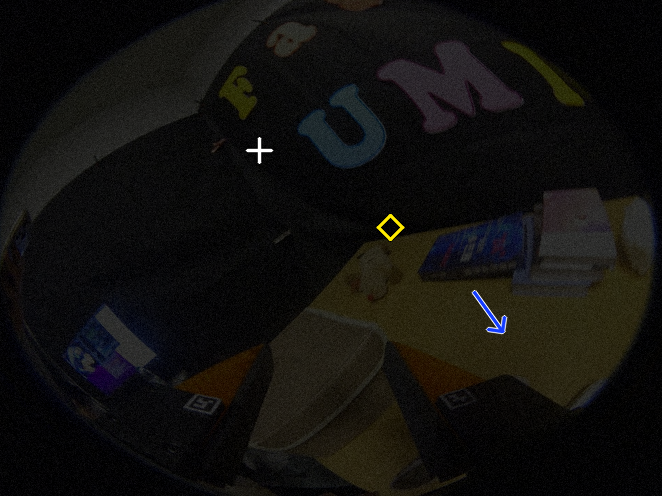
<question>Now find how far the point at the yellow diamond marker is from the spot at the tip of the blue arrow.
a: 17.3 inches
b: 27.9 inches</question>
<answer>b</answer>
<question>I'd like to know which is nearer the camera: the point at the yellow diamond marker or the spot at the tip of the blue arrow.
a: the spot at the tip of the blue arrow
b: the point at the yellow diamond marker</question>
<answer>a</answer>
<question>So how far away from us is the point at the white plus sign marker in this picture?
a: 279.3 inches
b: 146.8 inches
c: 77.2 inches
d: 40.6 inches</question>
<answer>d</answer>
